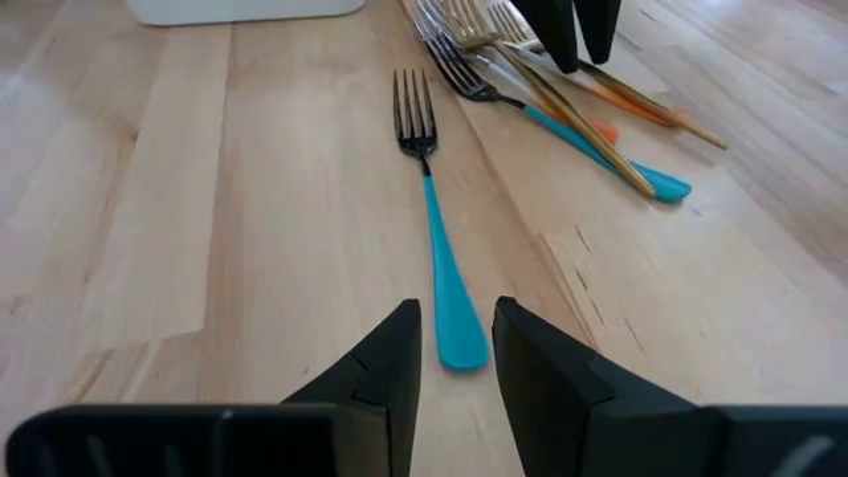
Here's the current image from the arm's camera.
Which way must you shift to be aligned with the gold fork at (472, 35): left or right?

From what I can see, right.

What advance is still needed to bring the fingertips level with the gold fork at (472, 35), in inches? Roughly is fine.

The gold fork at (472, 35): 9 in.

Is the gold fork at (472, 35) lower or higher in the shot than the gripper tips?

The gold fork at (472, 35) is higher in the shot.

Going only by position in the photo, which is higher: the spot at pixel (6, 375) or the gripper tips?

The gripper tips are higher in the photo.

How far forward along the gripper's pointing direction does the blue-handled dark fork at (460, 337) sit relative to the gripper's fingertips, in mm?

38 mm along the approach axis.

